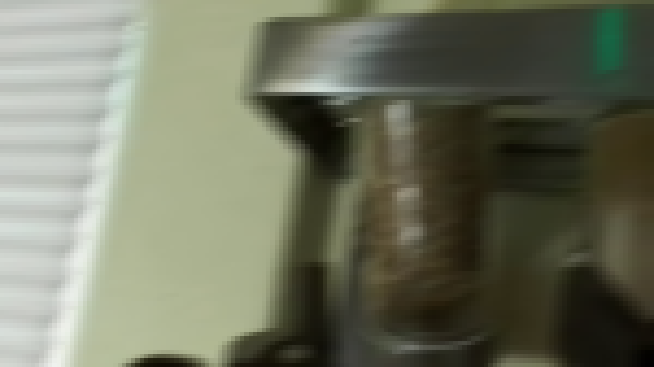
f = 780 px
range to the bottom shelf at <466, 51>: 8.6 inches
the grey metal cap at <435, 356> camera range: 9.3 inches
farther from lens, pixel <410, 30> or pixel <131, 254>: pixel <131, 254>
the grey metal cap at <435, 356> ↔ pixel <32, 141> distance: 13.7 inches
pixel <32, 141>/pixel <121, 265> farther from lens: pixel <32, 141>
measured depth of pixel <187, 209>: 12.4 inches
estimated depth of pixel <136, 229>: 12.6 inches
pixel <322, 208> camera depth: 12.1 inches
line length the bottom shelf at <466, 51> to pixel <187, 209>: 5.6 inches
